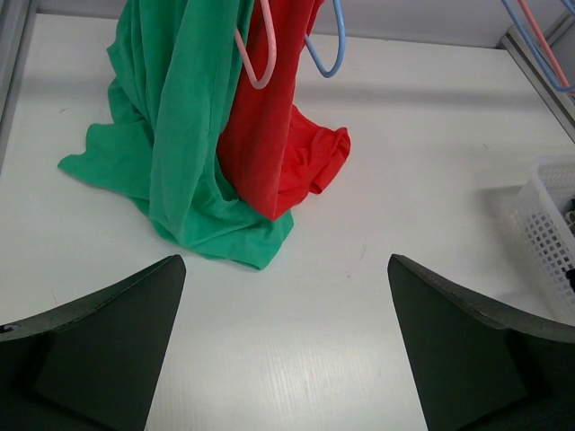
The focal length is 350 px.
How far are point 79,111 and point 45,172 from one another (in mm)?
109

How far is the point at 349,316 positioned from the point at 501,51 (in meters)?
0.780

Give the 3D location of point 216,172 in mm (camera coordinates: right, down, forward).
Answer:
(-83, -55, 405)

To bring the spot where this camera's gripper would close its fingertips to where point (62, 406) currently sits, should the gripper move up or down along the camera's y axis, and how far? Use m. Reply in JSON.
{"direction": "down", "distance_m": 0.021}

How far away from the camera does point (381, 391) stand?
0.415 metres

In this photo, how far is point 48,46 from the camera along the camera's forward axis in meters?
0.546

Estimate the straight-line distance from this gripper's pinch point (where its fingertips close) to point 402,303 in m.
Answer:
0.049

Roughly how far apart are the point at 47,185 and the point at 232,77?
32.9cm

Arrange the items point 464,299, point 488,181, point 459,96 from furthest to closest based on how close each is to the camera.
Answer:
point 459,96, point 488,181, point 464,299

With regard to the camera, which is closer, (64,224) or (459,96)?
(64,224)

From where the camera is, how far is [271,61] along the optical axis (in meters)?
0.184

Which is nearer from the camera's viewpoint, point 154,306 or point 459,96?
point 154,306

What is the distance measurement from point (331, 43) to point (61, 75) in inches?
19.01

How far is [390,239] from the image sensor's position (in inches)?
20.30

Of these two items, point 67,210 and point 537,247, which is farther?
point 537,247

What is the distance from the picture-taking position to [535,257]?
527 mm

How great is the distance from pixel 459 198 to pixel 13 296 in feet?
2.058

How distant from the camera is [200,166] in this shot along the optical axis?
0.311 m

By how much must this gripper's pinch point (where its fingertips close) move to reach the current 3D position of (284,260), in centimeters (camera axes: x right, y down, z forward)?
(-0.5, 3.5, 31.5)

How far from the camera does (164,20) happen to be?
13.75 inches

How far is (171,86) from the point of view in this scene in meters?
0.260

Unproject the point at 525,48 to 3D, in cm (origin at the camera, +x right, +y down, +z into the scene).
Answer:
(54.4, -39.9, 80.4)

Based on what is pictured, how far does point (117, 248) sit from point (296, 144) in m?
0.275

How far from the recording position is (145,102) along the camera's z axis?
0.430 metres

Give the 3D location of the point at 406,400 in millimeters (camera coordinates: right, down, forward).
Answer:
(140, 213, 417)

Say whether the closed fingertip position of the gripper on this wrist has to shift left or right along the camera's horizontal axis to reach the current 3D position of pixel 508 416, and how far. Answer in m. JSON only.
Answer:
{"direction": "right", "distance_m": 0.046}

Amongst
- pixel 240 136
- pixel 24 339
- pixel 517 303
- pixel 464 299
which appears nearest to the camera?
pixel 24 339
